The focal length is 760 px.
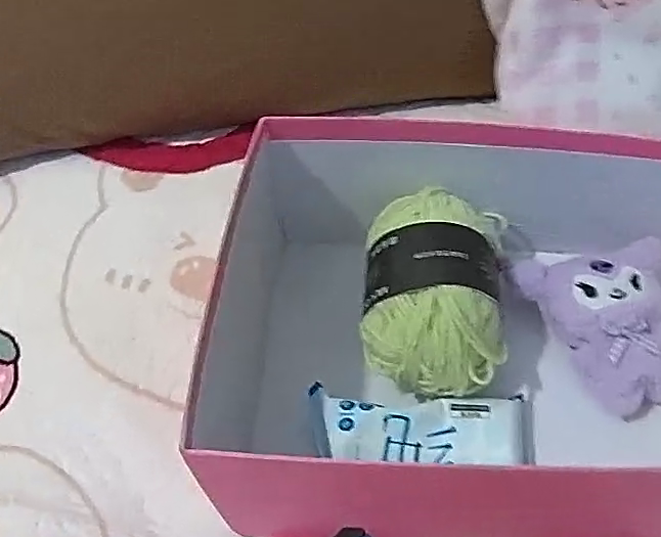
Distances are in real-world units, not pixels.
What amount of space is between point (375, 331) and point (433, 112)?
0.734 feet

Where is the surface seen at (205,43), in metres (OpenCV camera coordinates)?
(-0.094, -0.158, 0.523)

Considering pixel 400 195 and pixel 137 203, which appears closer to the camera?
pixel 400 195

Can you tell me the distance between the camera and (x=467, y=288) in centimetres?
39.6

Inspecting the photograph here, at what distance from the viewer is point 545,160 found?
1.397 ft

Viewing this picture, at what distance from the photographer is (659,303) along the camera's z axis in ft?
1.406

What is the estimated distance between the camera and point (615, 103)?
1.431ft

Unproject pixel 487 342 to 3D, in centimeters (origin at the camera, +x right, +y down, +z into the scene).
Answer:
(8.3, 3.9, 39.7)

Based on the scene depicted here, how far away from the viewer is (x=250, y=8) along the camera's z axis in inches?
20.00

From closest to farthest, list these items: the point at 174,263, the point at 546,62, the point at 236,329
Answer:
1. the point at 236,329
2. the point at 546,62
3. the point at 174,263

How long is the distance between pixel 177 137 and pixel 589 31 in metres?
0.312

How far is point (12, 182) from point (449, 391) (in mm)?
390

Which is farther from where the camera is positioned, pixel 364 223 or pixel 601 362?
pixel 364 223

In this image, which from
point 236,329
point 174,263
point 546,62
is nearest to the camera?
point 236,329

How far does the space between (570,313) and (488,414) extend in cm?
7.8

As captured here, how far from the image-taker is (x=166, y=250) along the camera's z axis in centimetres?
52.2

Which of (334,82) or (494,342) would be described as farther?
(334,82)

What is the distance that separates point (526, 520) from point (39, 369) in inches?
12.57

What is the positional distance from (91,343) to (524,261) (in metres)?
0.288

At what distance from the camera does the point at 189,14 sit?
1.679 ft

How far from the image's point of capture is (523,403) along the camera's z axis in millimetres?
415

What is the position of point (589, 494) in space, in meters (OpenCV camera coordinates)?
(0.111, 0.098, 0.309)

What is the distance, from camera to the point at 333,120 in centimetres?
42.7
